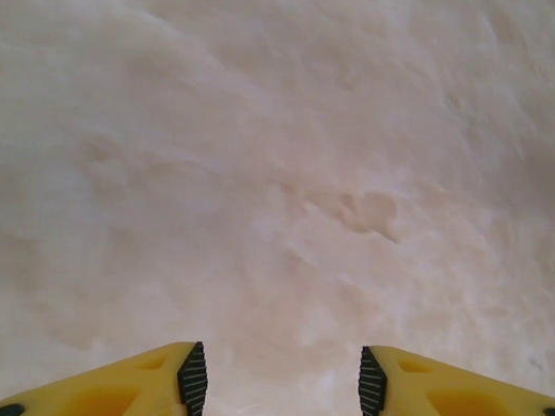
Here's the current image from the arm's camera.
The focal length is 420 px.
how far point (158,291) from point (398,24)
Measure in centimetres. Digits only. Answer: 22.4
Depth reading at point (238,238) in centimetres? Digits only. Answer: 21.0
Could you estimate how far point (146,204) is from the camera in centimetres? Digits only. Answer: 19.5
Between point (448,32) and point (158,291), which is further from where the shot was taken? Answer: point (448,32)
